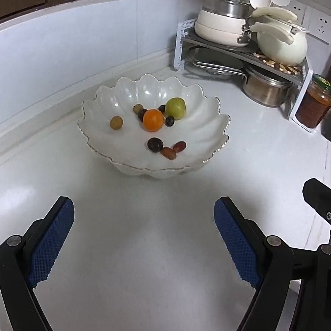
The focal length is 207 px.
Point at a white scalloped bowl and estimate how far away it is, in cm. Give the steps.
Location: (200, 130)
Edge pixels: (80, 118), (227, 134)
Size in the image = √((227 - 80)² + (134 - 118)²) = 148 px
Actual size ≈ 27.2 cm
Distance from the camera = focal length · actual size / size in the image = 207 · 27.2 / 148 = 38.0 cm
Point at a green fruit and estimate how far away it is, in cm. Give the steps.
Location: (176, 108)
Edge pixels: (175, 97), (175, 120)
Size in the image = 120 - 97 = 23 px
Actual size ≈ 4.8 cm
Distance from the camera = focal length · actual size / size in the image = 207 · 4.8 / 23 = 43.2 cm
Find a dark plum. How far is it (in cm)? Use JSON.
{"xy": [154, 144], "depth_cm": 37.4}
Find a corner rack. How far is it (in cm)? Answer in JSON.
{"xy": [243, 50], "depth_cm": 48.6}
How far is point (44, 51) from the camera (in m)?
0.36
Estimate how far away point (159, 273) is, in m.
0.24
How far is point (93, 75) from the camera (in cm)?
49.6
